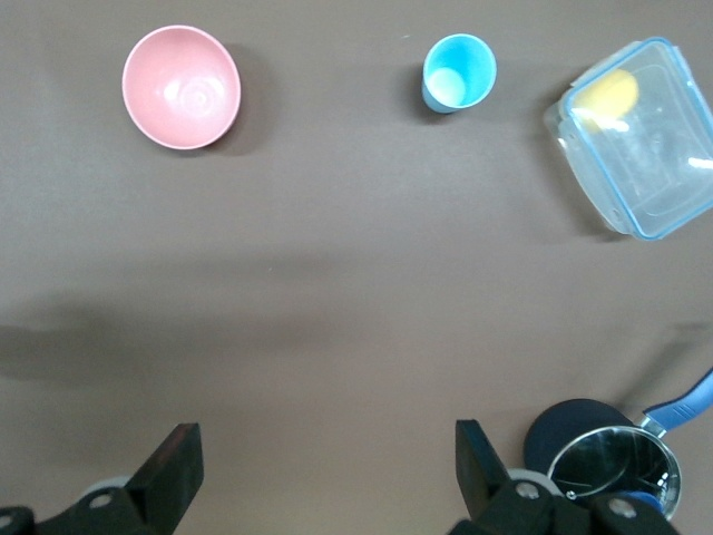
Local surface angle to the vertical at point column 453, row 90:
85°
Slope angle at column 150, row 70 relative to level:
47°
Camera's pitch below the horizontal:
81°
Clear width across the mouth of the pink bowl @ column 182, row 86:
0.121 metres
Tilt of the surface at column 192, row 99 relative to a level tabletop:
2°
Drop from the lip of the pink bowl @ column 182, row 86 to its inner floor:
0.037 metres
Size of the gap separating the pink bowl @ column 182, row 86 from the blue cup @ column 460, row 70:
0.206 metres
